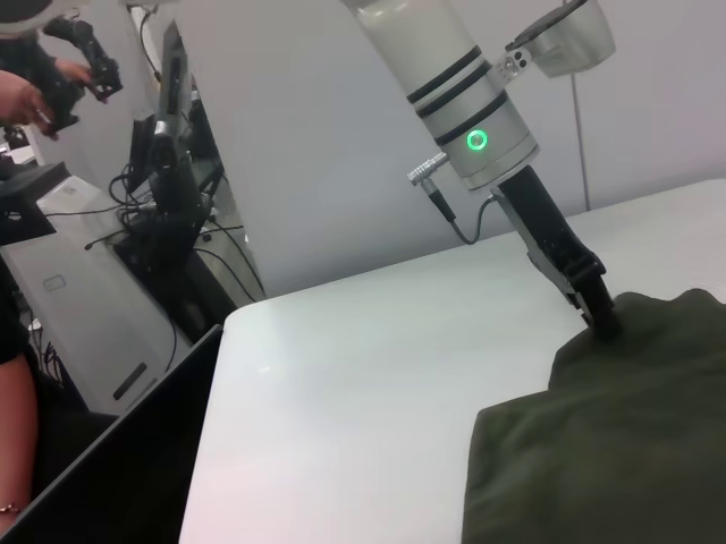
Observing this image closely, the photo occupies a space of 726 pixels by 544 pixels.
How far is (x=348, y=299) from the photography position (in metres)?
0.72

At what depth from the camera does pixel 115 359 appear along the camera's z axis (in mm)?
1667

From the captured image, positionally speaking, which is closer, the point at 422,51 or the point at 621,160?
the point at 422,51

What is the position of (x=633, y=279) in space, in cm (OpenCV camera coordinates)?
(23.2, 0.5, 60.7)

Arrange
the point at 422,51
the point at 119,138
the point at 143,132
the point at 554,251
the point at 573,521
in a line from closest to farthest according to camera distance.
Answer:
1. the point at 573,521
2. the point at 422,51
3. the point at 554,251
4. the point at 143,132
5. the point at 119,138

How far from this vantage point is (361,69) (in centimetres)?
71.7

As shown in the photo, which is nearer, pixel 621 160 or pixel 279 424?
pixel 279 424

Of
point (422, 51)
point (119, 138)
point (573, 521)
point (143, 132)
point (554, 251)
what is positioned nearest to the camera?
point (573, 521)

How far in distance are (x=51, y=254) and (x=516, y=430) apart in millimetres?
1414

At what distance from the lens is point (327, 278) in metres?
0.81

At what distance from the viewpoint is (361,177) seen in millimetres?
764

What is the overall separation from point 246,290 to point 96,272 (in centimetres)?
40.3

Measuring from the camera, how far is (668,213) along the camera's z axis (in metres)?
0.72

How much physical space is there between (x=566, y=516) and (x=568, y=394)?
0.11m

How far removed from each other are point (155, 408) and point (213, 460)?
153mm

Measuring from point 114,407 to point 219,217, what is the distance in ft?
1.81

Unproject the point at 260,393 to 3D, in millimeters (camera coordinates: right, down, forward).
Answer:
(-93, 103, 589)

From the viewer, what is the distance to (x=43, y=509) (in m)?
0.52

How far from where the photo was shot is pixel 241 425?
55.0 centimetres

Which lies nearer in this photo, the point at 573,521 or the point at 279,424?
the point at 573,521

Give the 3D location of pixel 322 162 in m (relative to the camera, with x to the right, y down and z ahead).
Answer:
(-0.051, -0.123, 0.755)

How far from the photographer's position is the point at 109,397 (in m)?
1.70

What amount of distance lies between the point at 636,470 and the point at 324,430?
22.0 cm
